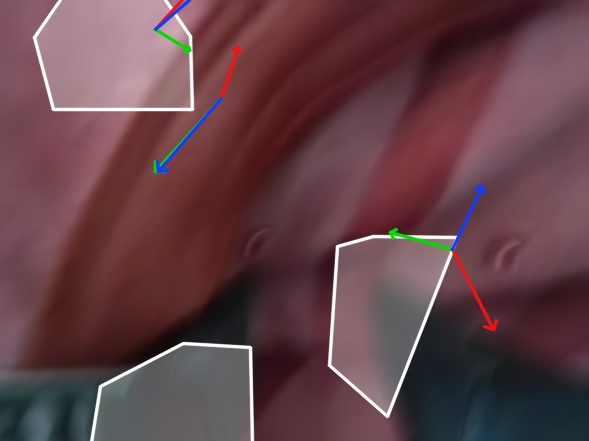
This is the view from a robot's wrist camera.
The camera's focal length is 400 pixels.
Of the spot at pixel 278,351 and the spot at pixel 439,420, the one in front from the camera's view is the spot at pixel 439,420.
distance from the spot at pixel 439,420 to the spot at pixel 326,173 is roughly 57 mm
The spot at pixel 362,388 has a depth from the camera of 120 mm.
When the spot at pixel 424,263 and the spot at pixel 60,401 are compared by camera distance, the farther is the spot at pixel 424,263.
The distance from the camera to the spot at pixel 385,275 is 108 mm.
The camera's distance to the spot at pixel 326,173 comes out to 96 mm.
